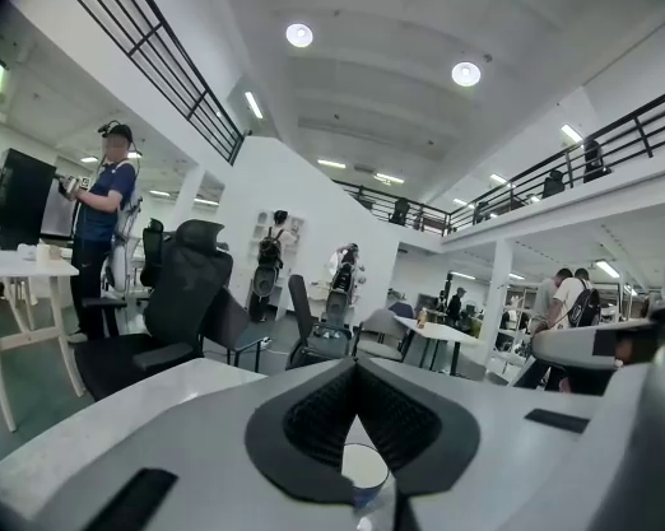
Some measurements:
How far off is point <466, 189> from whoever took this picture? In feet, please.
Depth: 17.3 feet.

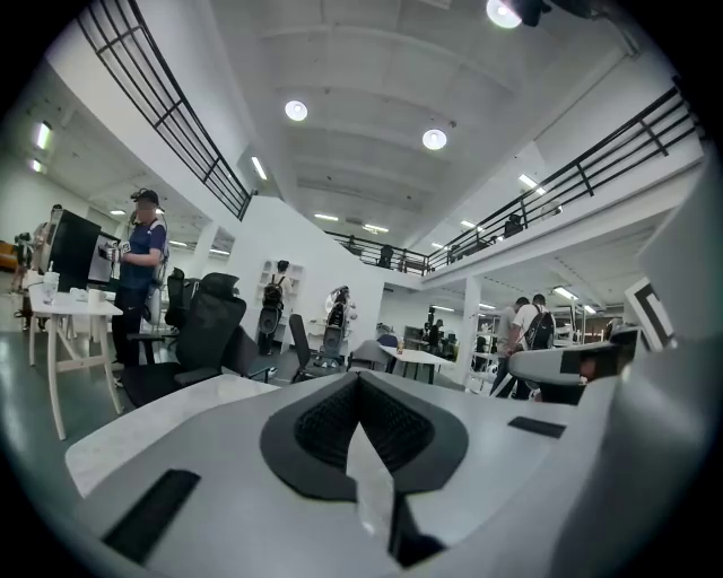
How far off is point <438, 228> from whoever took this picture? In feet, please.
Depth: 19.9 feet.

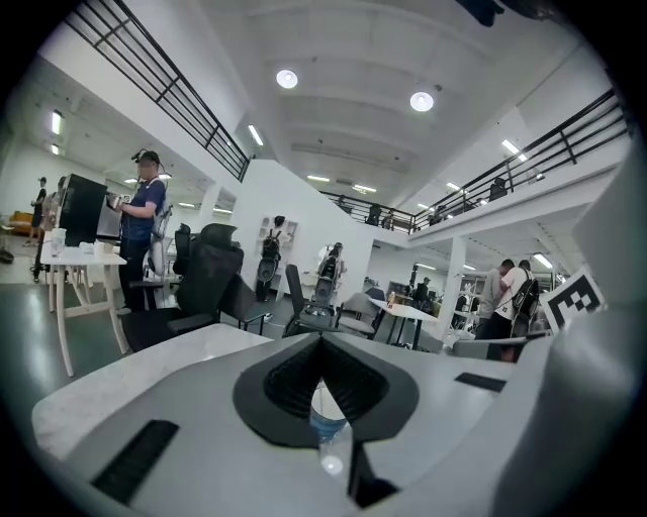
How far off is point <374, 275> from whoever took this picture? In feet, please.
Depth: 17.0 feet.

